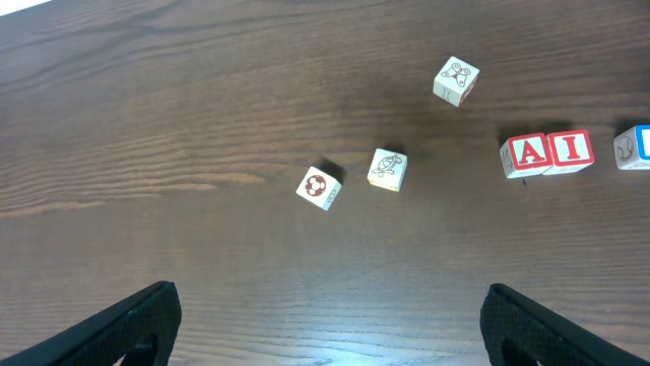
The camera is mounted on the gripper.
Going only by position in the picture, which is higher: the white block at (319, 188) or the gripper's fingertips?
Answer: the white block at (319, 188)
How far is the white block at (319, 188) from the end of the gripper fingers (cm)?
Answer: 22.2 centimeters
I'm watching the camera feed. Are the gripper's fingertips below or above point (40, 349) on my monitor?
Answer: above
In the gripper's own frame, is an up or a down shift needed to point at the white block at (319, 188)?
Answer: down
